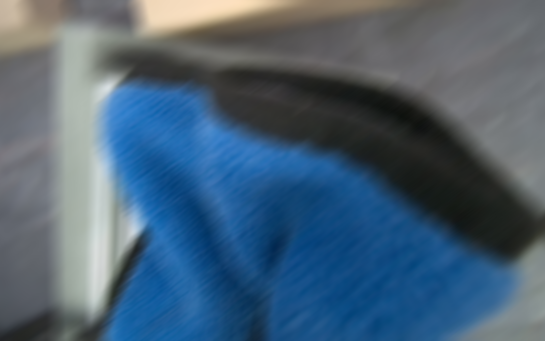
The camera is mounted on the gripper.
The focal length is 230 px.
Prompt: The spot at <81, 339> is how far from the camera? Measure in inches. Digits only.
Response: 5.1

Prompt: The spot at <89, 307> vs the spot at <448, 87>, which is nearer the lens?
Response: spot at <448, 87>

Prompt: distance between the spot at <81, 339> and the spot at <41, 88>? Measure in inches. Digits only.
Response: 4.7

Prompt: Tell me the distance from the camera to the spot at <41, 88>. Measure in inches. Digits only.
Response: 5.1

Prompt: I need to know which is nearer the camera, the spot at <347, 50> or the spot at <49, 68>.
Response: spot at <347, 50>

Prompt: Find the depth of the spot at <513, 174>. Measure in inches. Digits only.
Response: 4.3

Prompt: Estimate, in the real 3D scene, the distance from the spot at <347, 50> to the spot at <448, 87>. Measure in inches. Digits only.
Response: 2.0

